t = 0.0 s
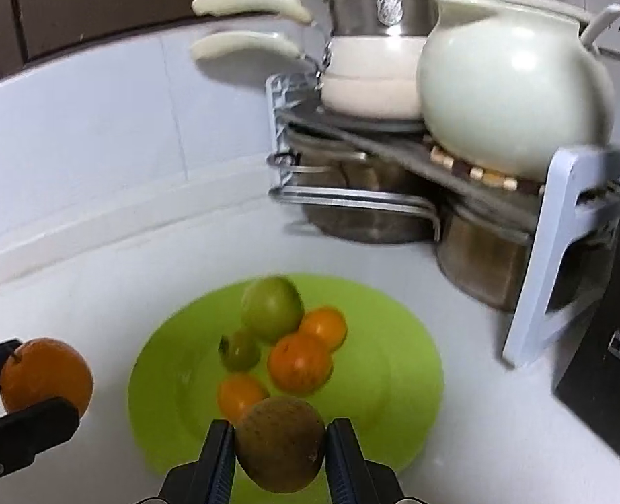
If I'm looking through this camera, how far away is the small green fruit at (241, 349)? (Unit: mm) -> 286 mm
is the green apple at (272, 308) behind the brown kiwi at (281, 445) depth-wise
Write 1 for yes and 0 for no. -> 1
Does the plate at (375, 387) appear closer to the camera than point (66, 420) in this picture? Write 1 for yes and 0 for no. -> 0
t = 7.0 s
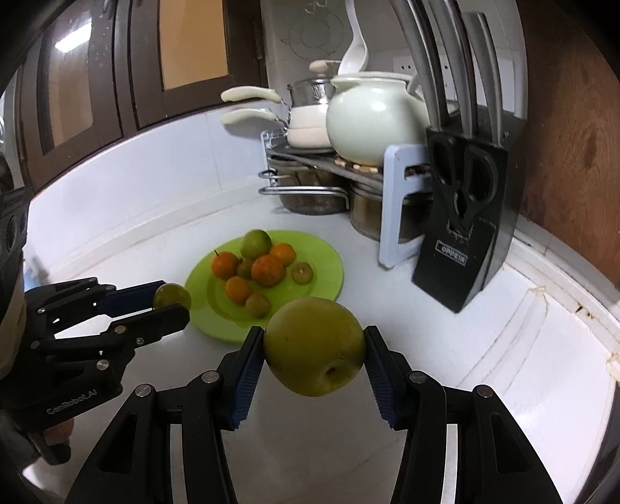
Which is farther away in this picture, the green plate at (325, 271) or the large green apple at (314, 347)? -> The green plate
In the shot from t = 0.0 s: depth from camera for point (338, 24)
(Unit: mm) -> 397 mm
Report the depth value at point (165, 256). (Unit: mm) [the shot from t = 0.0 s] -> 462 mm
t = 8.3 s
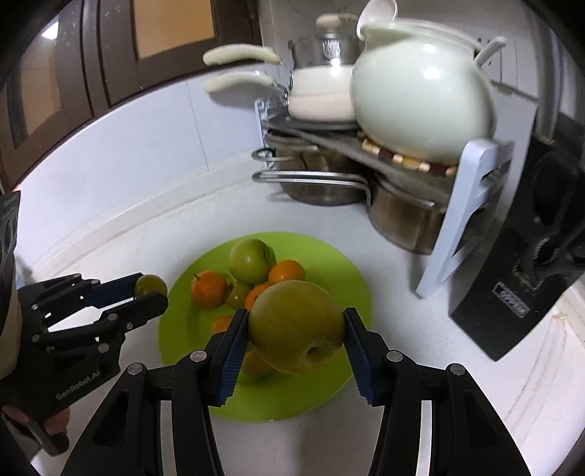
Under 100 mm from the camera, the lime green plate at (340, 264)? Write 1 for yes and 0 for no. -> 0
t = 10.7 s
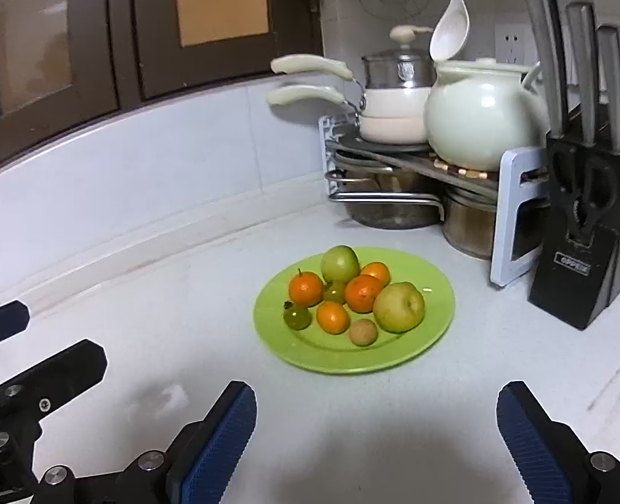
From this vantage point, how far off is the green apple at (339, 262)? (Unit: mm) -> 430 mm
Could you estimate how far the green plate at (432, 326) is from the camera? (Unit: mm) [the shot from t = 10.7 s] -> 346 mm
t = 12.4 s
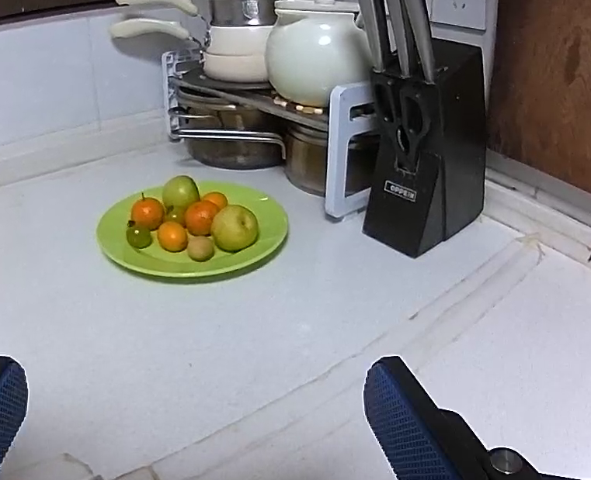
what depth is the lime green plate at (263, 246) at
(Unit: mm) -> 517 mm
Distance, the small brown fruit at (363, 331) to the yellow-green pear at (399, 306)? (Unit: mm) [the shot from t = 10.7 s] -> 42 mm
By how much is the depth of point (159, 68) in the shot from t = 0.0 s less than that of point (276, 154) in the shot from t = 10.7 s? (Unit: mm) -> 208 mm
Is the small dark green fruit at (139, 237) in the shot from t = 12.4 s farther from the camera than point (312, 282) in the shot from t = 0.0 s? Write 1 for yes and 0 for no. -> 1
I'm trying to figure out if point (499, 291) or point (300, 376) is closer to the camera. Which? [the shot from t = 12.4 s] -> Point (300, 376)
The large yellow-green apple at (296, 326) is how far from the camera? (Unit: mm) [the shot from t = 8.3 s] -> 98 mm
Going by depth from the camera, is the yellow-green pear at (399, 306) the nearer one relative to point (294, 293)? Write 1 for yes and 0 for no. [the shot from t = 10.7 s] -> 1
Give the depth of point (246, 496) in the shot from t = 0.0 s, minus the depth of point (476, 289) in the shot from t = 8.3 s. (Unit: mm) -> 38 mm
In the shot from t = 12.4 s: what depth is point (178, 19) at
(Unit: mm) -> 758 mm
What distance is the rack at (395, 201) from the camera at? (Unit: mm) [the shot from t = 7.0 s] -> 255 mm
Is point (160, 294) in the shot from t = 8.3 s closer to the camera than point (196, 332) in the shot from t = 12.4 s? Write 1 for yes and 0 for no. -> 1
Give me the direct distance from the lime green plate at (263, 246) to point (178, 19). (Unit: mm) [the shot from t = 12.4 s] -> 489 mm
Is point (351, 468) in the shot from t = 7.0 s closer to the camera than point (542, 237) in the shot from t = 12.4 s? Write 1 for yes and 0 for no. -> 1
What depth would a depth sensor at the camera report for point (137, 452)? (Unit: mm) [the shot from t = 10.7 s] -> 279 mm
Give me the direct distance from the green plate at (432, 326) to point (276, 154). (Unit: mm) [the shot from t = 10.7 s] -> 444 mm
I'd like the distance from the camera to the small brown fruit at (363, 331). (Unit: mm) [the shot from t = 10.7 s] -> 348 mm
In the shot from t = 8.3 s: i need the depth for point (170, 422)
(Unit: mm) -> 142 mm
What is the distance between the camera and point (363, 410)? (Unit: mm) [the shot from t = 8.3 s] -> 148 mm
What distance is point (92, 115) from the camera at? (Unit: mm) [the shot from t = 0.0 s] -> 439 mm
